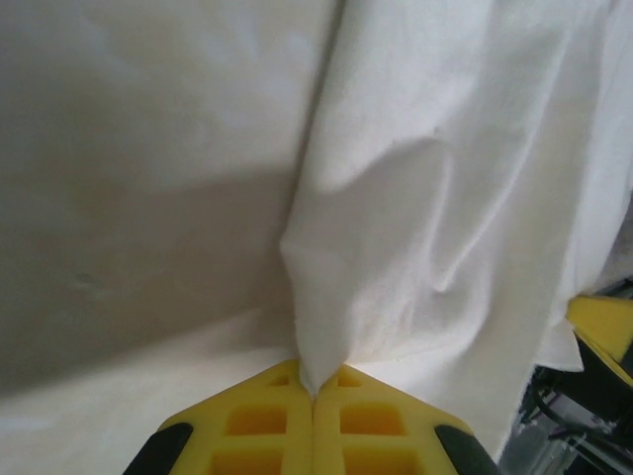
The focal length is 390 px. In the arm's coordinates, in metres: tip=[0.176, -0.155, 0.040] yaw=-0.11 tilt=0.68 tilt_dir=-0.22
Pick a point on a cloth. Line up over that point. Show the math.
Cloth: pixel (467, 165)
Where the gripper would land: (250, 318)
Error right in the picture ≈ 0.088 m
Error up in the picture ≈ 0.030 m
Picture right, in the arm's axes = (cos(yaw), sin(yaw)) = (cos(-0.11), sin(-0.11)) = (0.994, -0.110)
Picture up, in the arm's axes = (-sin(yaw), cos(yaw)) = (0.110, 0.994)
Move = error right × picture right + error up × picture up = 0.088 × (0.994, -0.110) + 0.030 × (0.110, 0.994) = (0.091, 0.020) m
Goal = tip + move = (0.176, -0.155) + (0.091, 0.020) = (0.267, -0.135) m
Length of the move = √(0.091² + 0.020²) = 0.093 m
Lined up already (within 0.02 m)? 0.093 ≥ 0.02, so no
